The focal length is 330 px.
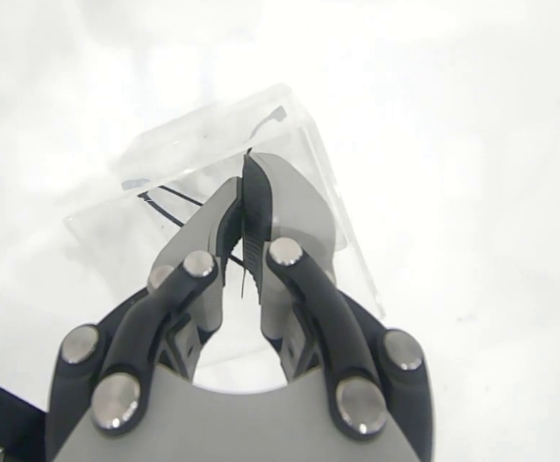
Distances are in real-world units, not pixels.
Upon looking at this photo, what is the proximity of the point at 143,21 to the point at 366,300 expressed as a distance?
183 millimetres

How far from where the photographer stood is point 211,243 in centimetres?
9.4

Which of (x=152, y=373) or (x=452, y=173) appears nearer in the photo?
(x=152, y=373)

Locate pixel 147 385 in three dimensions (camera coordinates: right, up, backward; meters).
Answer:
(-0.026, -0.029, -0.065)

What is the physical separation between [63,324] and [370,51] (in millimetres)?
227

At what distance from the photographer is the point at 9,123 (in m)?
0.121

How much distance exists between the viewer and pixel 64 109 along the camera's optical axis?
0.395 ft

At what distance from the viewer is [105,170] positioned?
0.139 m

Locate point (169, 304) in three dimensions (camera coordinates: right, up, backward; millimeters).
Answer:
(-27, -17, -78)

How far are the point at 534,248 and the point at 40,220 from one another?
0.255 meters

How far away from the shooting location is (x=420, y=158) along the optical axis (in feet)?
0.494

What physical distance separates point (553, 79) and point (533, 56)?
0.014 m

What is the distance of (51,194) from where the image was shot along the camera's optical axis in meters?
0.144

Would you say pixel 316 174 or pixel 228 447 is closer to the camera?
pixel 228 447

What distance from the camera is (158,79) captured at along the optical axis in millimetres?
118

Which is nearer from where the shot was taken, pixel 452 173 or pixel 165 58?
pixel 165 58

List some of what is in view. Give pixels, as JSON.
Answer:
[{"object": "black strip", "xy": [245, 269]}, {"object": "clear box", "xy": [213, 134]}]

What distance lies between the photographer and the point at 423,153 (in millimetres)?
149
